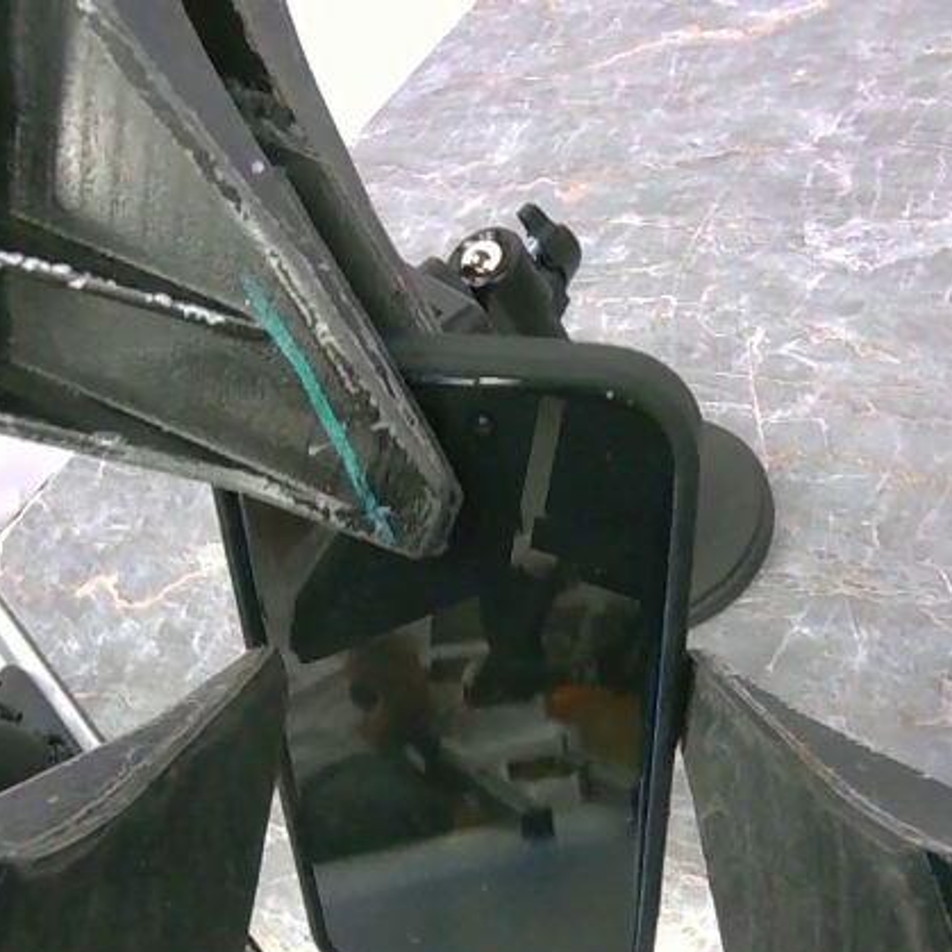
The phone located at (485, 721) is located 9 mm from the end effector's fingertips.
